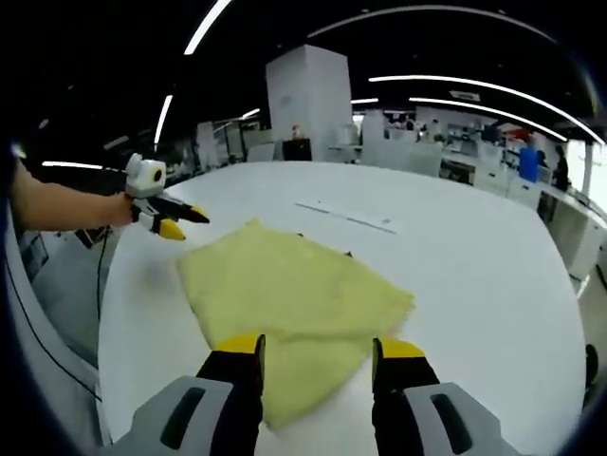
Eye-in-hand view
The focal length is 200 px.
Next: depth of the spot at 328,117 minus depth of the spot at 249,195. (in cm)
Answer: 194.5 cm.
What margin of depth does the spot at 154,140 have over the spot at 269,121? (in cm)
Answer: 51.0 cm.
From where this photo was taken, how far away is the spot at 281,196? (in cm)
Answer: 62.9 cm.
